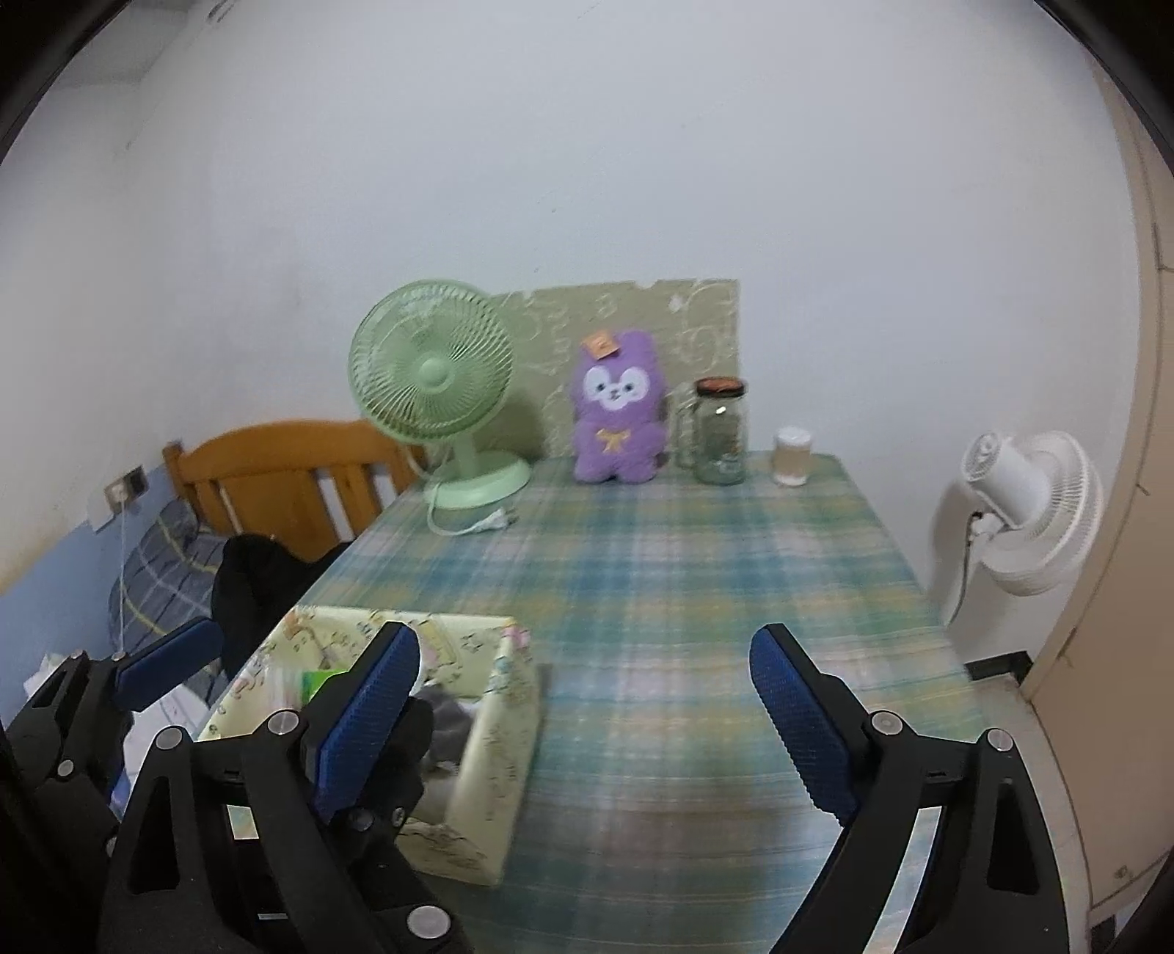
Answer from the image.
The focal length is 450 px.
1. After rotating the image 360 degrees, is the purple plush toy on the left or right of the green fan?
right
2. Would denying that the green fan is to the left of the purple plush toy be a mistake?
yes
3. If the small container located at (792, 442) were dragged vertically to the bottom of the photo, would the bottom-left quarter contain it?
no
